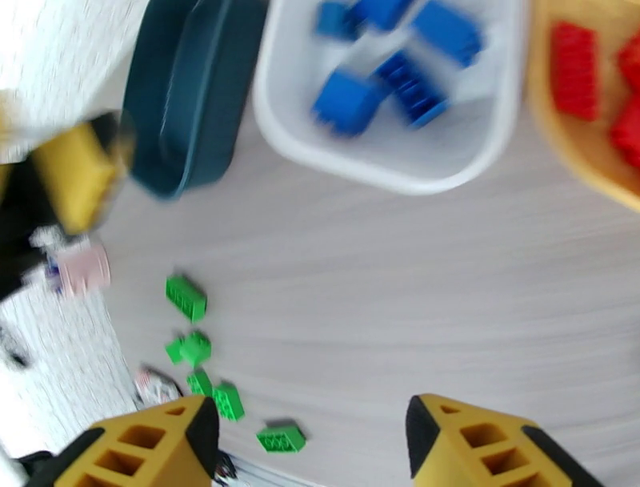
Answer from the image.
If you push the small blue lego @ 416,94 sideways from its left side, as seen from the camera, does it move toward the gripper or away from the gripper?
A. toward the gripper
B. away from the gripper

B

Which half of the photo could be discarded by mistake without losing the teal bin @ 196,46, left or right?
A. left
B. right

B

